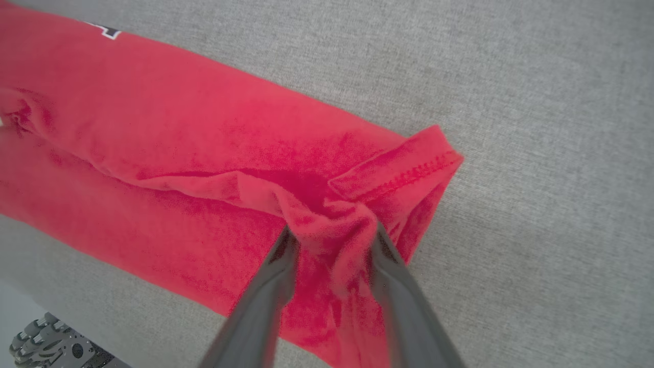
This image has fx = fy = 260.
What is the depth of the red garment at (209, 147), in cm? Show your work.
Actual size ~ 14.1 cm
Opposite edges: (167, 288), (234, 69)
Size in pixels = sqrt((234 - 167)**2 + (288 - 69)**2) = 229 px
Depth = focal length * actual size / size in pixels = 260 * 14.1 / 229 = 16.0 cm
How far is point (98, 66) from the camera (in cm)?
16.5
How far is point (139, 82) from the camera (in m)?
0.159
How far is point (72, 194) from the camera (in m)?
0.168
